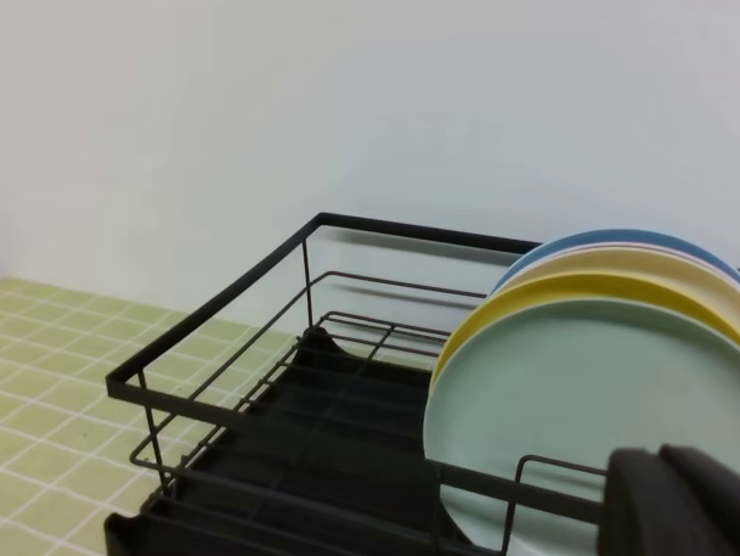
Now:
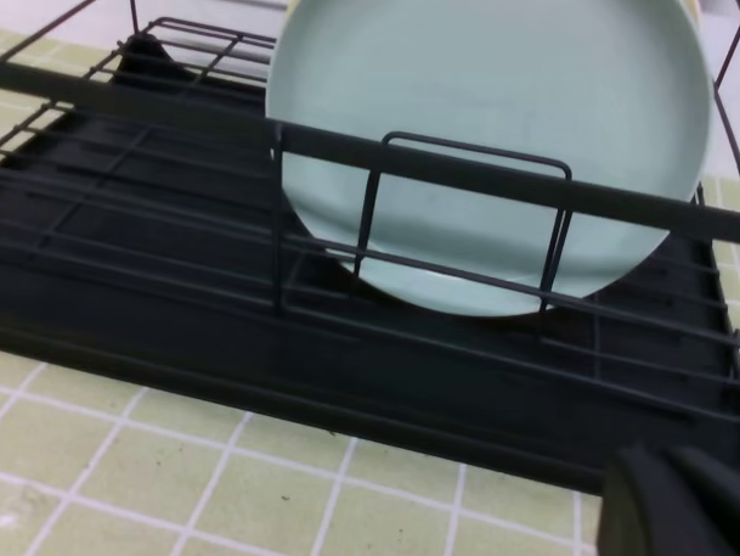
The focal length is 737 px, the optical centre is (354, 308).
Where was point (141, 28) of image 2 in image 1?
[314, 322]
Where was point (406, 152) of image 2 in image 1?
[534, 491]
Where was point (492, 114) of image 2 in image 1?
[613, 435]
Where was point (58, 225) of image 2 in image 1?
[254, 513]
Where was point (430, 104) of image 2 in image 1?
[558, 426]
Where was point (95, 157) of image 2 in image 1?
[280, 446]
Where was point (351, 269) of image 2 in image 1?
out of view
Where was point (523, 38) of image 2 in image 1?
[632, 378]
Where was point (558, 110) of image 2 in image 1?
[671, 433]
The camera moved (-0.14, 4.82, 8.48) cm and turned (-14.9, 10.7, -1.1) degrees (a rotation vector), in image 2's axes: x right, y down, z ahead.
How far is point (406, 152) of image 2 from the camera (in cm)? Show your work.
Match in image 1: (534, 491)
Lens distortion: small
With the camera's turn undone = (534, 491) rotated by (14.9, -10.7, 1.1) degrees = (388, 295)
Shift in y = 295 - 152 = 143 px
Pixels from centre = 295 - 308 = -13 px
Depth = (focal length · move down - pixels from centre · move ahead) / shift = (737 · 4.82 - (-13) · 8.48) / 143 = (3552.34 - (-110.24)) / 143 = 3662.58 / 143 = 25.6 cm
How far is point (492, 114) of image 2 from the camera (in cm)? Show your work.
Match in image 1: (613, 435)
Lens distortion: small
With the camera's turn undone = (613, 435) rotated by (14.9, -10.7, 1.1) degrees = (463, 243)
Shift in y = 243 - 114 = 129 px
Pixels from centre = 243 - 308 = -65 px
Depth = (focal length · move down - pixels from centre · move ahead) / shift = (737 · 4.82 - (-65) · 8.48) / 129 = (3552.34 - (-551.2)) / 129 = 4103.54 / 129 = 31.8 cm
